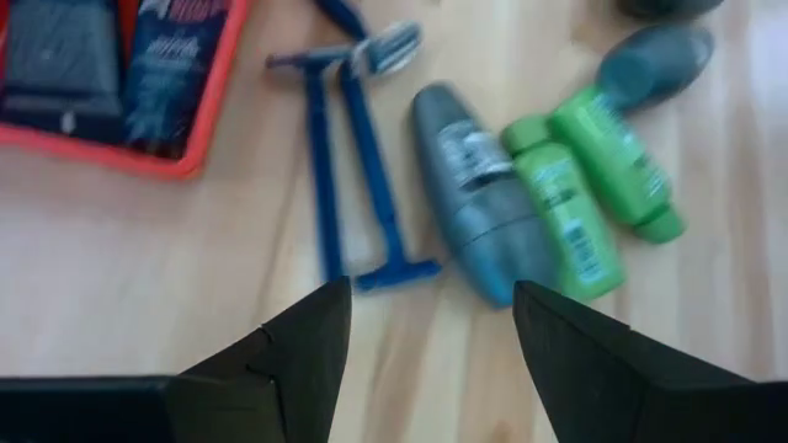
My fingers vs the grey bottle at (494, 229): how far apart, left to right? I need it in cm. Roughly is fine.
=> Compared with the fingertips, the grey bottle at (494, 229) sits off to the side by 3 centimeters to the right.
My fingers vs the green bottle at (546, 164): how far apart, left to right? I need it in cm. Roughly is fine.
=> Compared with the fingertips, the green bottle at (546, 164) sits off to the side by 7 centimeters to the right.
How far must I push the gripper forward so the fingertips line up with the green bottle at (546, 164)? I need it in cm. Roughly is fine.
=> Along where the gripper points, the separation between its tips and the green bottle at (546, 164) is 11 centimeters.
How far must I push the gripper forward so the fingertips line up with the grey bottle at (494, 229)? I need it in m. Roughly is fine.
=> The along-axis distance from the fingertips to the grey bottle at (494, 229) works out to 0.07 meters.
